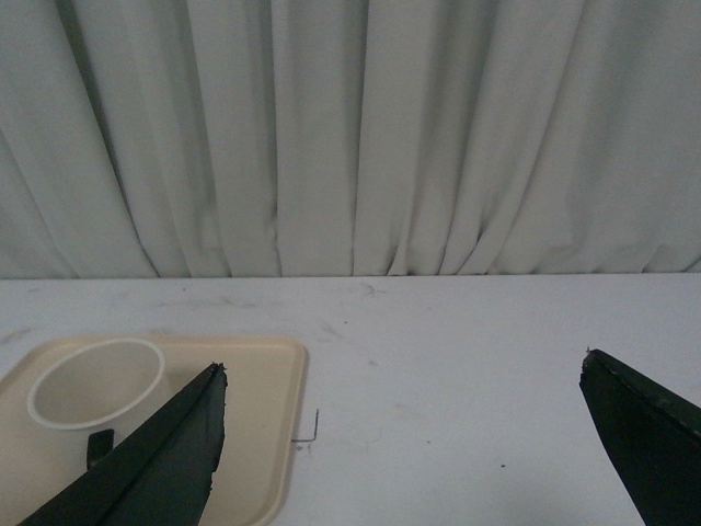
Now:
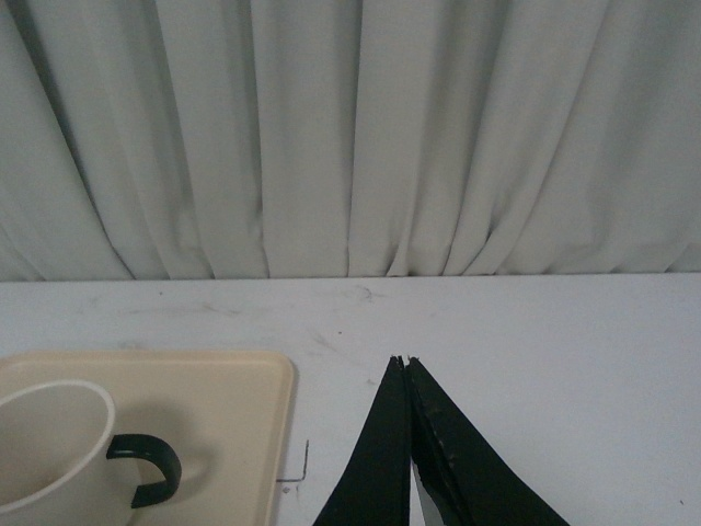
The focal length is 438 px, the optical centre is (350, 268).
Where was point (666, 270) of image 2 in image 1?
[642, 270]
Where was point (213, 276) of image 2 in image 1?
[230, 275]
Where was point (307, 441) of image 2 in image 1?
[317, 410]
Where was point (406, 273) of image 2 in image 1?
[406, 272]
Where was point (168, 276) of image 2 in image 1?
[189, 274]
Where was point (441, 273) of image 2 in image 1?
[437, 272]
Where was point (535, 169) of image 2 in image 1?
[518, 177]
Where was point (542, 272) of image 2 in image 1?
[529, 272]
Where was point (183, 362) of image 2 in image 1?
[207, 345]
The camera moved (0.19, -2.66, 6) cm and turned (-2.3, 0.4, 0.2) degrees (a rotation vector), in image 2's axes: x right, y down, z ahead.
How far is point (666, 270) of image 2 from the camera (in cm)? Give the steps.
In image 1: (642, 270)
Lens distortion: small
With the camera's turn undone = (642, 270) rotated by (2.3, -0.4, -0.2) degrees = (638, 251)
Shift in x = 638 − 666 = -28 px
Pixels from centre = 638 − 350 = 288 px
Depth = (focal length × move right − pixels from centre × move ahead) ÷ shift = (438 × 0.19 − 288 × 6) ÷ (-28) = (83.22 − 1728) ÷ (-28) = -1644.78 ÷ (-28) = 58.7 cm
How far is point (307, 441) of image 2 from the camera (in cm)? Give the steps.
In image 1: (317, 410)
Lens distortion: small
With the camera's turn undone = (317, 410) rotated by (2.3, -0.4, -0.2) degrees = (315, 391)
Shift in y = 391 − 441 = -50 px
Pixels from centre = 391 − 268 = 123 px
Depth = (focal length × move down − pixels from centre × move ahead) ÷ shift = (438 × (-2.66) − 123 × 6) ÷ (-50) = (-1165.08 − 738) ÷ (-50) = -1903.08 ÷ (-50) = 38.1 cm
